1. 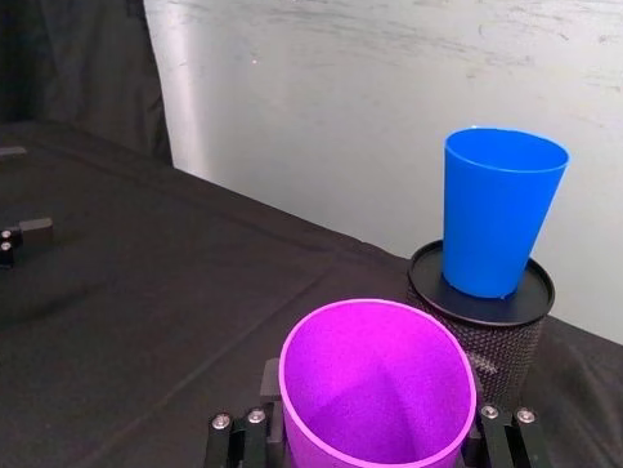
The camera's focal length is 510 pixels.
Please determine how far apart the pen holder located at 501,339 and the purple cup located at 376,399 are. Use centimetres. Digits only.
12.8

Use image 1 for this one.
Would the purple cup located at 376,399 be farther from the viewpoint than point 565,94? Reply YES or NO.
NO

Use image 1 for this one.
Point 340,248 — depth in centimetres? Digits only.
49.2

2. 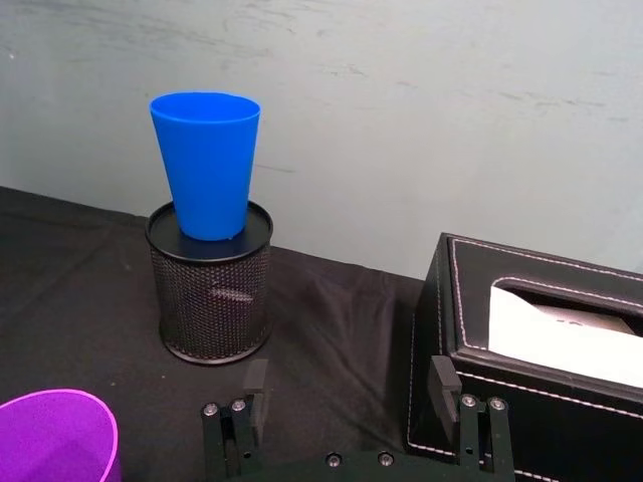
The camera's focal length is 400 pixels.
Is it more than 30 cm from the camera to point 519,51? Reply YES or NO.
YES

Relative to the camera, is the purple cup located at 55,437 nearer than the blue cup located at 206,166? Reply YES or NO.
YES

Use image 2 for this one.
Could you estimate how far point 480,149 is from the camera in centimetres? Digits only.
61.8

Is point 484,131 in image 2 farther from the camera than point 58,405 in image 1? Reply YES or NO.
YES

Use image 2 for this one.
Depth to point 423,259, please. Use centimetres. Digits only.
75.1

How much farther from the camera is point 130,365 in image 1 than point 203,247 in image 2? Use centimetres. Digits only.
11.8

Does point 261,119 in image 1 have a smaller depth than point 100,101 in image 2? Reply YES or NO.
NO

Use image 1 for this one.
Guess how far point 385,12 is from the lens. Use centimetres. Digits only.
69.3

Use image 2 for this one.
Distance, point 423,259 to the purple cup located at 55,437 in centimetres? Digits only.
66.0

